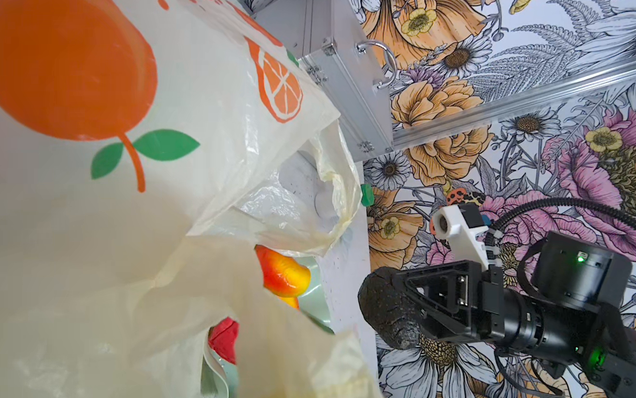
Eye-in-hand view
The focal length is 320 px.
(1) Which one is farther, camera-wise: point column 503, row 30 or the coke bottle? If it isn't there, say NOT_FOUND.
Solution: NOT_FOUND
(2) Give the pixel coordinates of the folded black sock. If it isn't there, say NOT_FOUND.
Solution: NOT_FOUND
(3) Figure out whether point column 517, row 232 or point column 616, row 282 is nearer the camera.
Solution: point column 616, row 282
(4) Tell me how far it is between the dark avocado located at column 390, row 311 and point column 445, row 53. If it isn't there, say NOT_FOUND.
Solution: ~59.2 centimeters
